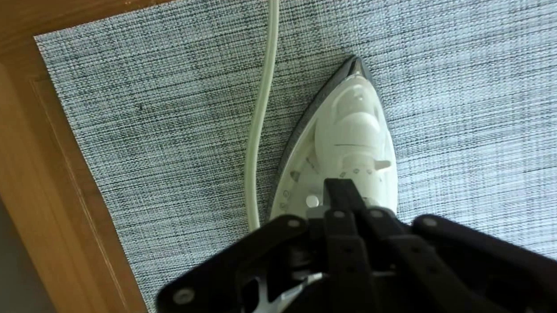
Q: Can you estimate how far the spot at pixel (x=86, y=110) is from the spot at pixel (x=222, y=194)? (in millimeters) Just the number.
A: 144
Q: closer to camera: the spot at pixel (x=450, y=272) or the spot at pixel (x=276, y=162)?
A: spot at pixel (x=450, y=272)
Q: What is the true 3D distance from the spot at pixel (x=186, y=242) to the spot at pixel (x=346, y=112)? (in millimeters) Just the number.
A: 208
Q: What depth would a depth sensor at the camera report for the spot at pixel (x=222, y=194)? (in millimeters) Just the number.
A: 314
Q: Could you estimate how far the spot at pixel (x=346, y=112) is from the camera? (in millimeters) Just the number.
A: 238
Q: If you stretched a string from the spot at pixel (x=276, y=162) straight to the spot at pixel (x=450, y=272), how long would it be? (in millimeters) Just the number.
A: 222
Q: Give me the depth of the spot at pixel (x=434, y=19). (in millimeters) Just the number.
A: 263
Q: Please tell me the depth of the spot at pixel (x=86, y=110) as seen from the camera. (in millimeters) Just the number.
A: 296
